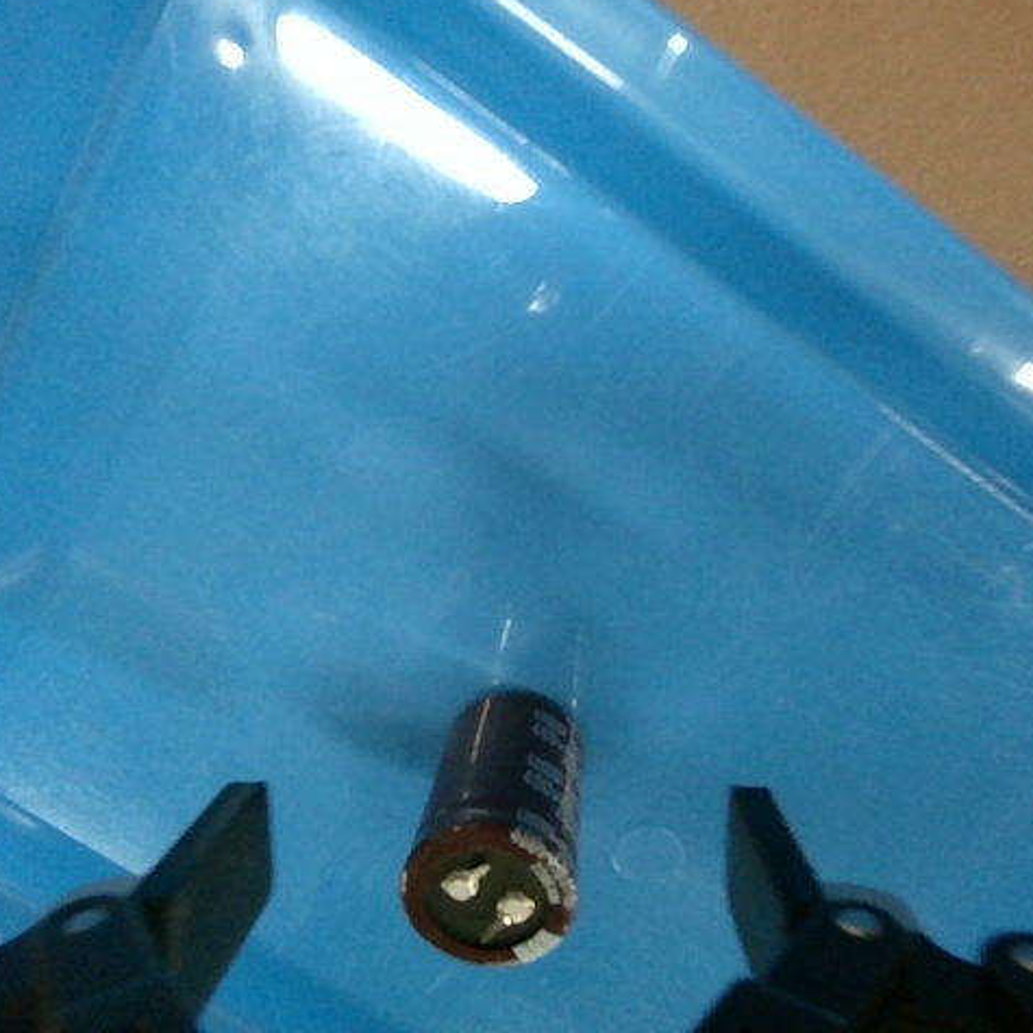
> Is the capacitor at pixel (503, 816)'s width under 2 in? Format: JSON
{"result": true}
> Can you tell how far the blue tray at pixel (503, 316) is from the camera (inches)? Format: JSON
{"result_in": 6.2}
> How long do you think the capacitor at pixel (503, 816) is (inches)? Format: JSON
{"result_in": 2.1}
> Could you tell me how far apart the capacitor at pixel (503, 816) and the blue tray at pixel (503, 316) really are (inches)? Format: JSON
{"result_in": 3.5}
